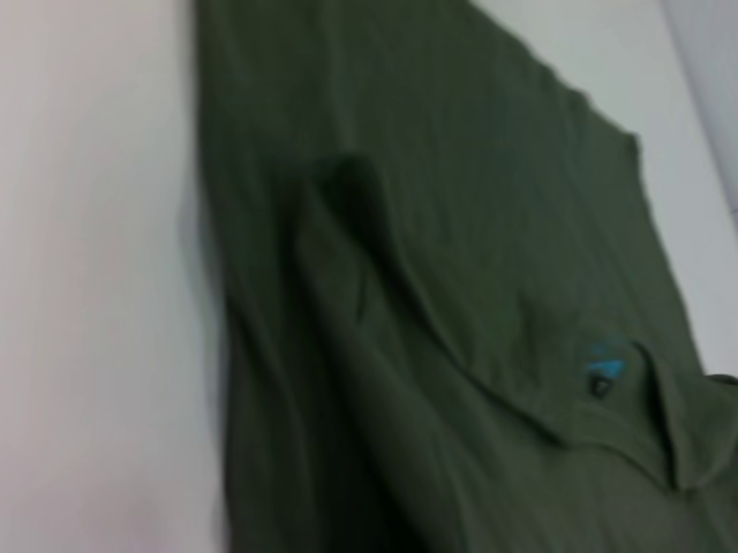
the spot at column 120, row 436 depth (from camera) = 20 centimetres
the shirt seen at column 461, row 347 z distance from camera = 34 centimetres
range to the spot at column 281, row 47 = 31 centimetres
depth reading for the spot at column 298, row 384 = 25 centimetres
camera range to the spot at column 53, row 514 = 18 centimetres
